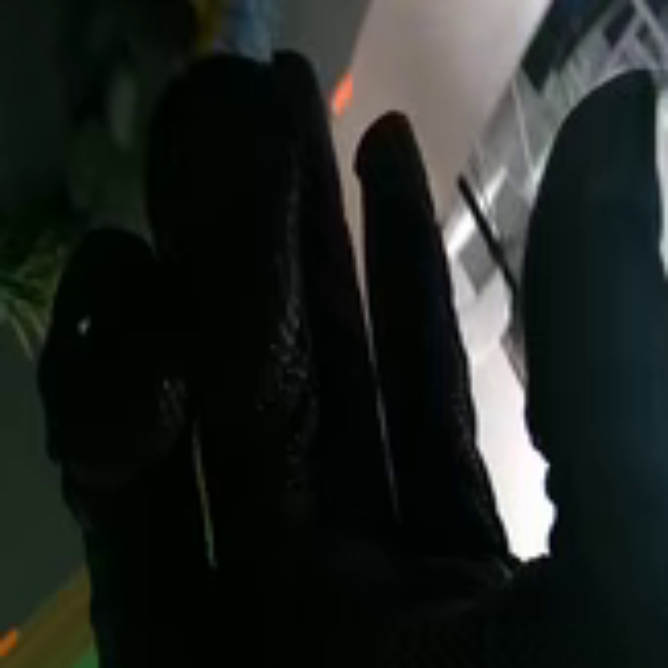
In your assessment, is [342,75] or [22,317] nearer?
[22,317]

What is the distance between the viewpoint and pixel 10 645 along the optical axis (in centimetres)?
26.9

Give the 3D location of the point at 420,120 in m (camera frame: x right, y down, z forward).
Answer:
(0.055, -0.077, 0.296)

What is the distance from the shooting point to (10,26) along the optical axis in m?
0.100

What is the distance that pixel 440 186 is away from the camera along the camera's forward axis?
0.414m

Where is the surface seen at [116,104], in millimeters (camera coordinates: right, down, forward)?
(-63, -37, 130)

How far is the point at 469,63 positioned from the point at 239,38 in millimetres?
222

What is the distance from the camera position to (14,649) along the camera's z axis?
27.6cm

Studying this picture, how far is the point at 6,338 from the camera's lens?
0.146 meters

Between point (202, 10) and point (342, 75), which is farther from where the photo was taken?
point (342, 75)

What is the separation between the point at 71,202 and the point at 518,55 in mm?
355

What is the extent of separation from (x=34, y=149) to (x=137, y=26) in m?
0.033

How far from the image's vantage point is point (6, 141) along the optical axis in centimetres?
11.2

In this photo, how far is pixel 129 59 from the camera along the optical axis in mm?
125

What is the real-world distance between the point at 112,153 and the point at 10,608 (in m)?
0.190

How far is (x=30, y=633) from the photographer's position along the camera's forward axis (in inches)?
11.03

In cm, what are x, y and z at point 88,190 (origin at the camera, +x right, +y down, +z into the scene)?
(-7.5, -2.5, 13.8)

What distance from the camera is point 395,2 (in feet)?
0.675

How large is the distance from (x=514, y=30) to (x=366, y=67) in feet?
0.590

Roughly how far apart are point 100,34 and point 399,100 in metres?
0.178
